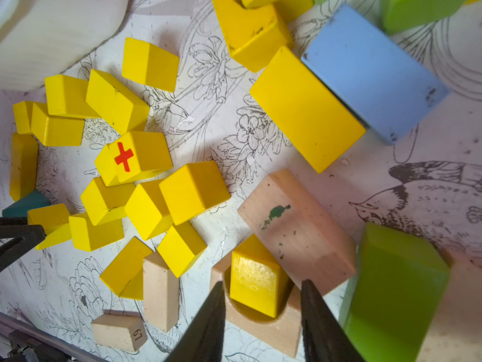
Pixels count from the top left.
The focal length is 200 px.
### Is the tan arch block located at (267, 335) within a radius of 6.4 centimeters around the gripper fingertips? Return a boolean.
true

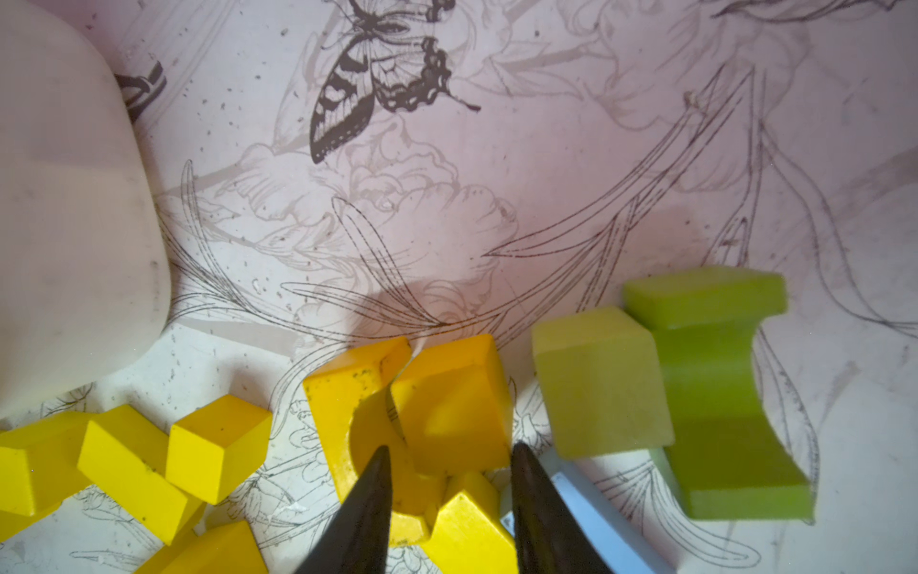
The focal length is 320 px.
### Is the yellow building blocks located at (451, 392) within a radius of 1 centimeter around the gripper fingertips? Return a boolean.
false

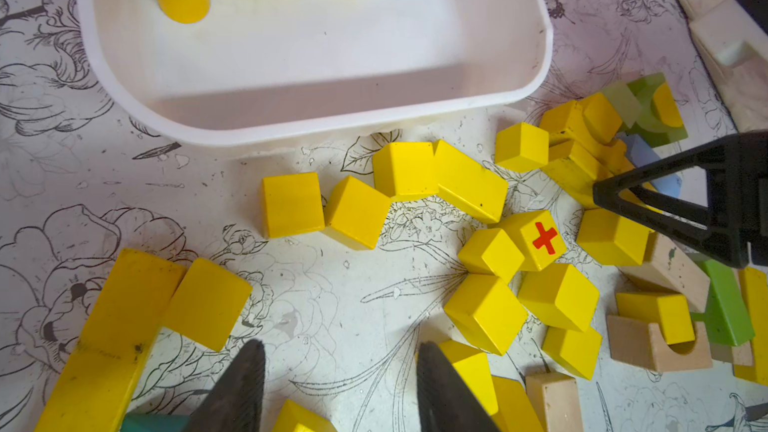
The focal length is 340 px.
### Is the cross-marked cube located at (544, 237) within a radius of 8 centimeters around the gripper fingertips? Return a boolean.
false

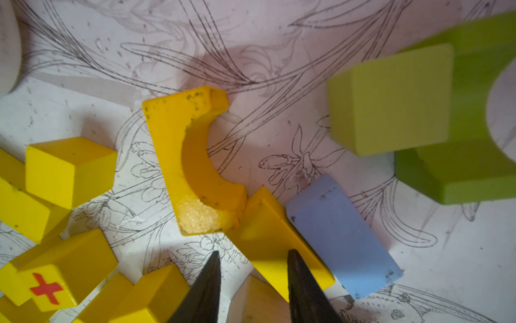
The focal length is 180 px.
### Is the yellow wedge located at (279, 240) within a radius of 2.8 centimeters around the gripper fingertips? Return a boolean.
true

